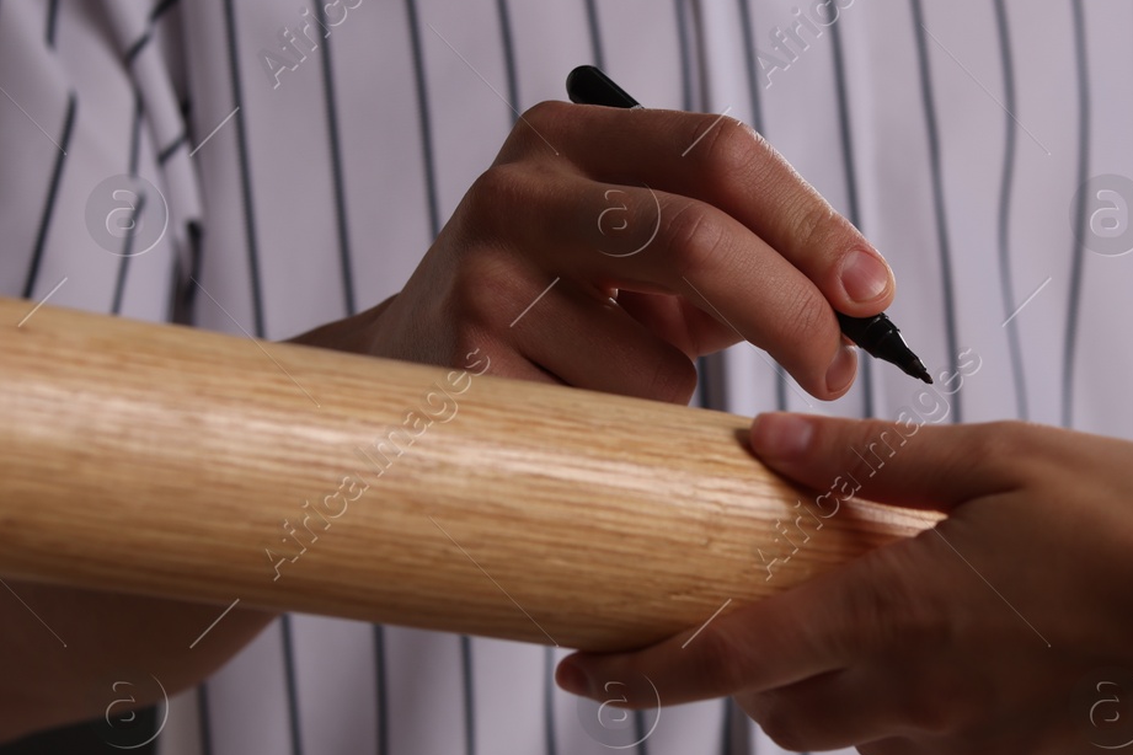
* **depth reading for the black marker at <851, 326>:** 18.8 inches
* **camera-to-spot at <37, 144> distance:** 23.7 inches
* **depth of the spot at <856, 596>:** 17.5 inches
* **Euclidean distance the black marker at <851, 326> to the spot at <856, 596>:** 2.6 inches
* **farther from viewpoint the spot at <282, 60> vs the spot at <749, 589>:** the spot at <282, 60>
